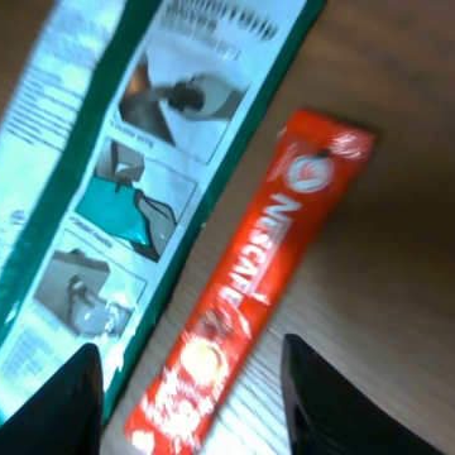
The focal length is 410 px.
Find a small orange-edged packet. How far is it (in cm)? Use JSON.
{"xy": [325, 145], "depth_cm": 15.5}
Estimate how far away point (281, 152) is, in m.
0.162
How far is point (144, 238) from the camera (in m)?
0.176
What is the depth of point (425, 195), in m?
0.146
